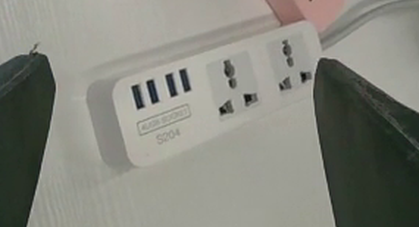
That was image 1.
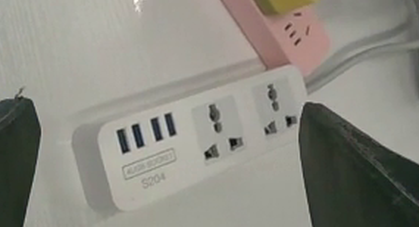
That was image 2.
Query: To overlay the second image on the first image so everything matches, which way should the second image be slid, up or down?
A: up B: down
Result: A
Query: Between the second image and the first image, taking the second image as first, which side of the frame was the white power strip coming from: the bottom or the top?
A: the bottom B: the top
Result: A
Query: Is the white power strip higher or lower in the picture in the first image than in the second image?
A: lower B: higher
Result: B
